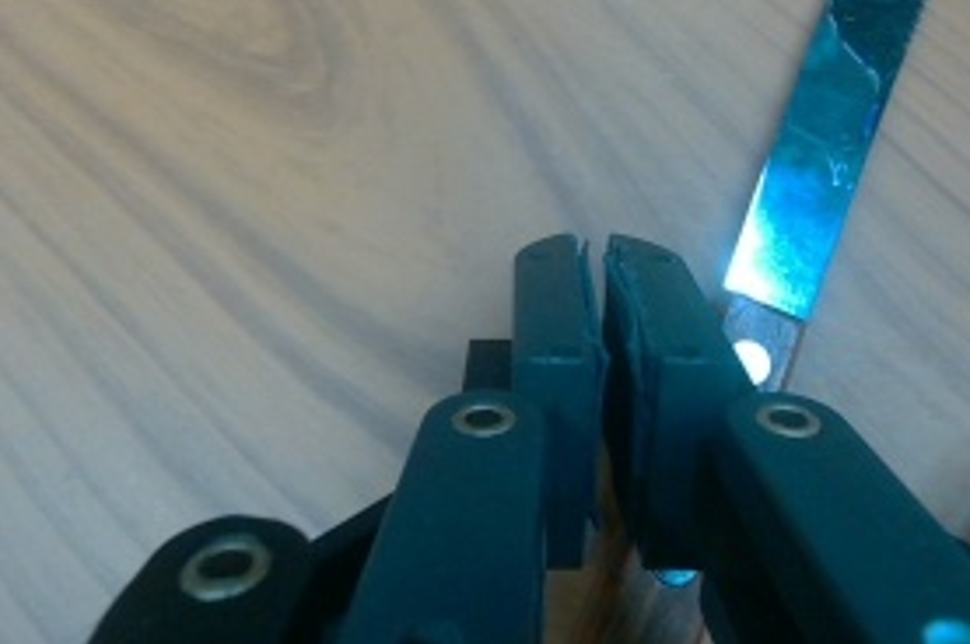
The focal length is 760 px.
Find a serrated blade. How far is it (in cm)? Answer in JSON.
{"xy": [873, 5], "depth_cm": 12.9}
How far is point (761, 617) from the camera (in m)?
0.06
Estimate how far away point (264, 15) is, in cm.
12.8
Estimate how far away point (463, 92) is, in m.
0.12
